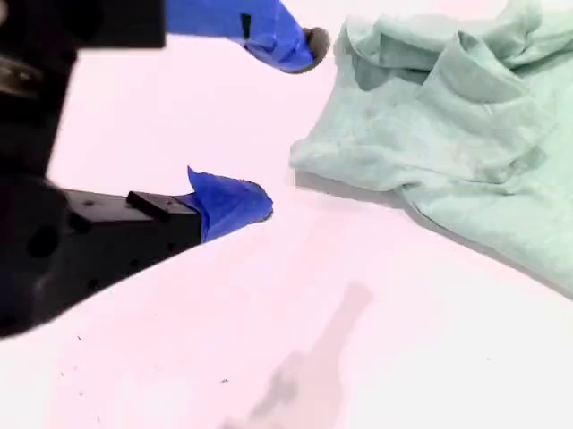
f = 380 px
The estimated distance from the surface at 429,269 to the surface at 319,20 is 222 millimetres.
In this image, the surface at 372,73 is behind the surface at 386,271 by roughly 49 millimetres.
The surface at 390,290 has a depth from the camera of 192 millimetres.
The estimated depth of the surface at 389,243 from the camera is 200 millimetres.
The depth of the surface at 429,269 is 185 millimetres.
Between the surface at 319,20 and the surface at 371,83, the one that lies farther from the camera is the surface at 319,20.
